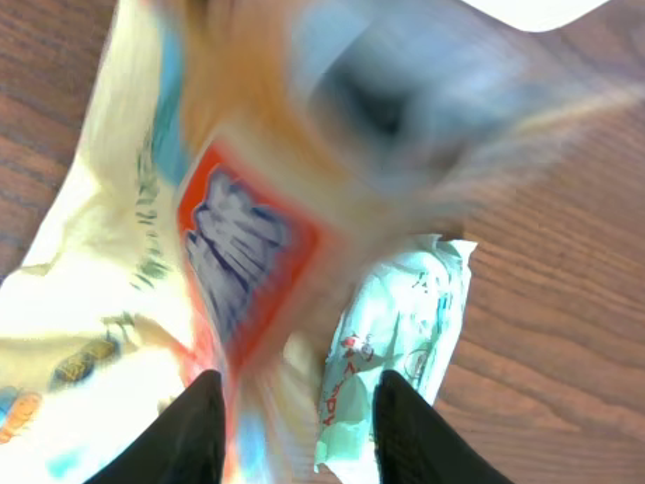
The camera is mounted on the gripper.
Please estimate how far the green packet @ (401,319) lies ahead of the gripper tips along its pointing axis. about 80 mm
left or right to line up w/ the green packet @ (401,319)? right
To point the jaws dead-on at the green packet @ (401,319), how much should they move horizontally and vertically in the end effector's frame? right by 44 mm / down by 39 mm
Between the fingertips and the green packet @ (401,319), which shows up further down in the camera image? the fingertips
